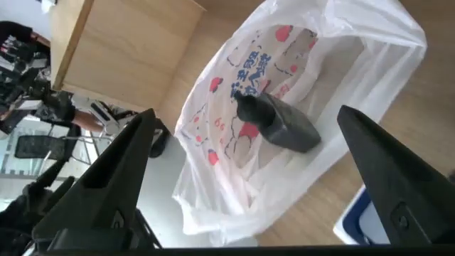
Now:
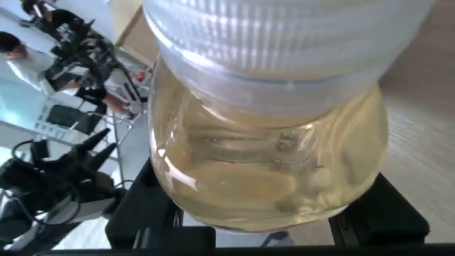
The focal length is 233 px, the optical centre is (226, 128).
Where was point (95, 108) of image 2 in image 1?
[67, 131]
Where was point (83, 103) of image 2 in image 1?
[53, 127]
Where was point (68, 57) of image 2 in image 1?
[11, 92]
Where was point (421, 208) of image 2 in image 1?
out of view
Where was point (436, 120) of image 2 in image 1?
out of view
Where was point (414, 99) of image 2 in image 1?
out of view
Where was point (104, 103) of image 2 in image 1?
[76, 124]
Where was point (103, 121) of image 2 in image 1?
[82, 142]
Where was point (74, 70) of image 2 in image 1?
[24, 106]
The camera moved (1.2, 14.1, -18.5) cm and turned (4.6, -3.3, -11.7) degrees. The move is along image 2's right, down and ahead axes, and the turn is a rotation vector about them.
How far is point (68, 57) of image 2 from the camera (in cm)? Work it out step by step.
Same point in image 1: (11, 92)
Lens distortion: small
Without the rotation = (11, 92) rotated by (-4.6, 3.3, 11.7) degrees = (47, 73)
Parallax in x = 47 − 68 = -21 px
Pixels from centre = 47 − 226 = -179 px
Depth = (focal length × move right − pixels from centre × move ahead) ÷ parallax = (233 × 1.2 − (-179) × (-18.5)) ÷ (-21) = (279.6 − 3311.5) ÷ (-21) = -3031.9 ÷ (-21) = 144.4 cm
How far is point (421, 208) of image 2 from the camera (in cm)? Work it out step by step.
Same point in image 1: out of view, so can't triangulate
Depth by eye ≈ 28.4 cm
